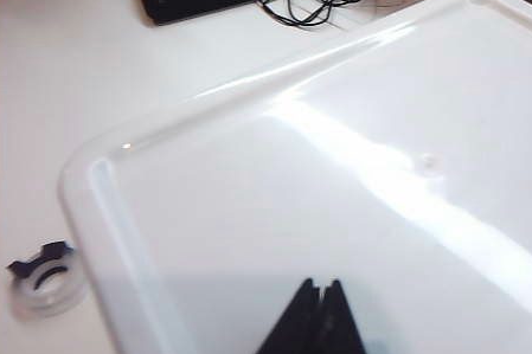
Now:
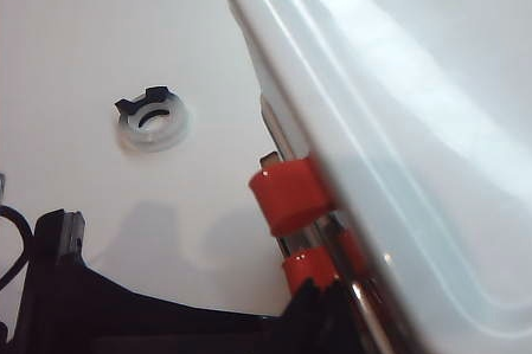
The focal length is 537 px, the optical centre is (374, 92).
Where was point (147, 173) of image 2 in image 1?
[43, 342]
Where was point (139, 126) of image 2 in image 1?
[34, 288]
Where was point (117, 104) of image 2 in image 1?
[10, 267]
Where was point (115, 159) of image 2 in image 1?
[9, 329]
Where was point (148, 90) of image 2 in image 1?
[44, 247]
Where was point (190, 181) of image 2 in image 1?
[90, 346]
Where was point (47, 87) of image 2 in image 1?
out of view
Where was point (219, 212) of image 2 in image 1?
out of view
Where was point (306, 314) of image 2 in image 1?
on the gripper
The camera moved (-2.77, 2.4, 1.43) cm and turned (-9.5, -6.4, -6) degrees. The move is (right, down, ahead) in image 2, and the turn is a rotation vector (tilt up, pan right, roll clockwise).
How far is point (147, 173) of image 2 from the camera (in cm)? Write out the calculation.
In image 1: (43, 342)
Lens distortion: small
Without the rotation = (43, 342) rotated by (9.5, 6.4, 6) degrees = (119, 201)
Disparity in x = 119 - 147 = -28 px
Pixels from centre = 119 - 374 = -255 px
Depth = (focal length · move right - pixels from centre · move ahead) / disparity = (537 · (-2.77) - (-255) · 1.43) / (-28) = (-1487.49 - (-364.65)) / (-28) = -1122.84 / (-28) = 40.1 cm
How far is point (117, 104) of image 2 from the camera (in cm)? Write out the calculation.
In image 1: (10, 267)
Lens distortion: small
Without the rotation = (10, 267) rotated by (9.5, 6.4, 6) degrees = (91, 133)
Disparity in y = 133 - 104 = 29 px
Pixels from centre = 133 - 92 = 41 px
Depth = (focal length · move down - pixels from centre · move ahead) / disparity = (537 · 2.4 - 41 · 1.43) / 29 = (1288.8 - 58.63) / 29 = 1230.17 / 29 = 42.4 cm
